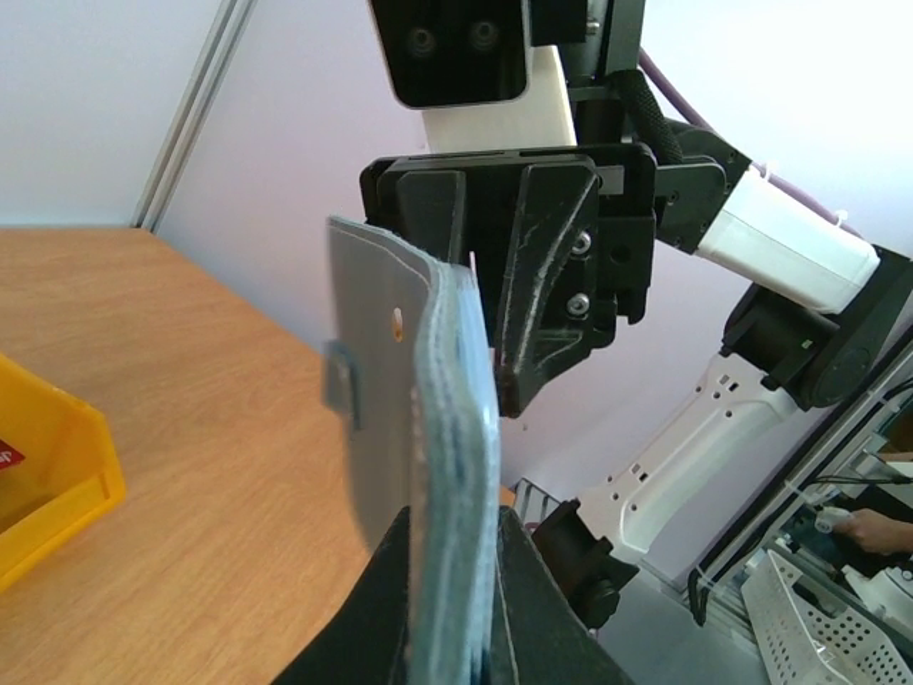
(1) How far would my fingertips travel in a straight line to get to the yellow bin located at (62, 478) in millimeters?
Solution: 417
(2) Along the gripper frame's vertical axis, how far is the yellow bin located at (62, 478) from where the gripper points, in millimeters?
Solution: 192 down
